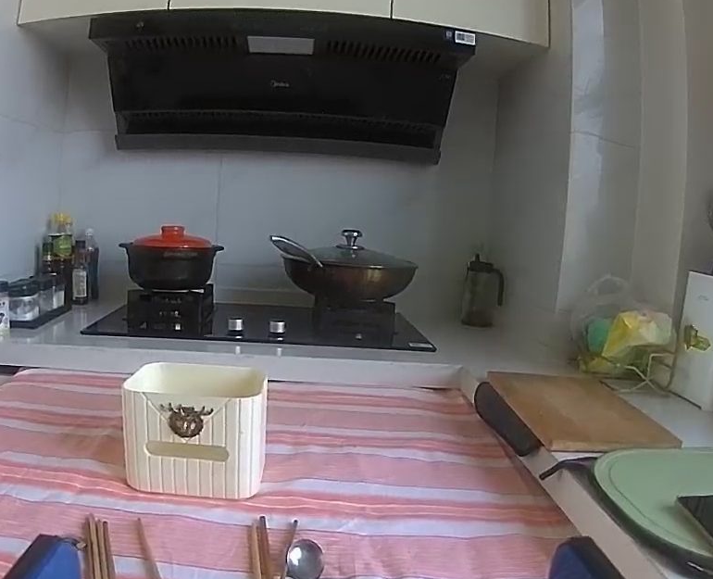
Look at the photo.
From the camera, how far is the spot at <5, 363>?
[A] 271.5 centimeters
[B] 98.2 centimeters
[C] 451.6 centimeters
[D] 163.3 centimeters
B
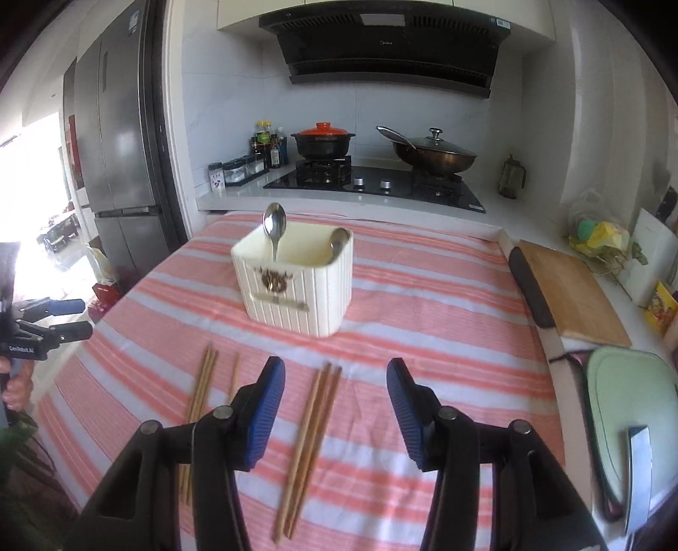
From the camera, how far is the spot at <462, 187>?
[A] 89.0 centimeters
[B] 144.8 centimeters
A
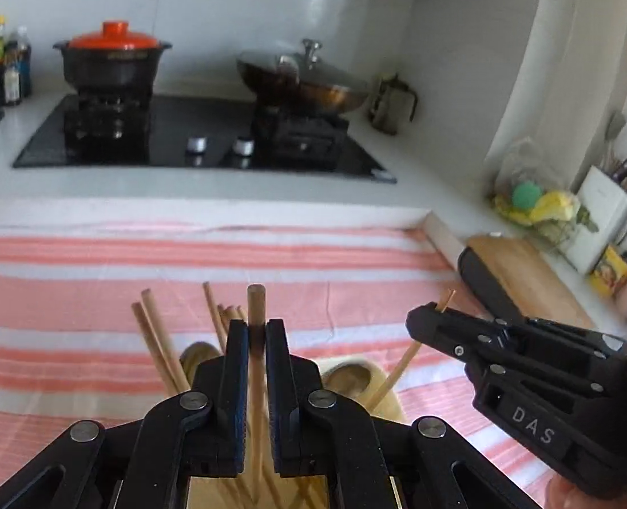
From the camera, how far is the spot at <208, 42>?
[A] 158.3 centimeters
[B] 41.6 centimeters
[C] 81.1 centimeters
C
